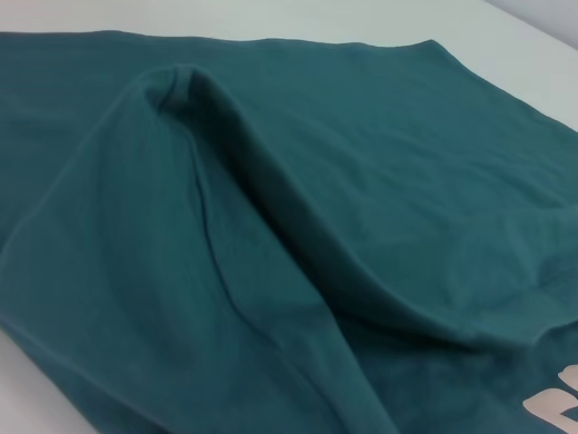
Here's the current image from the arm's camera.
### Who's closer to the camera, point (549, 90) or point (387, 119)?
point (387, 119)

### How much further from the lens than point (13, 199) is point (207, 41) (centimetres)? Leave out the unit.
23.9

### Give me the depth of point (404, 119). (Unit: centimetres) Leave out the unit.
51.7

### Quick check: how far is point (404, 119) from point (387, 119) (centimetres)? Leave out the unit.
1.6

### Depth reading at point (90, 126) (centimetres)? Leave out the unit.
38.3

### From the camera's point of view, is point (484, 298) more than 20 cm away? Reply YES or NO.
YES

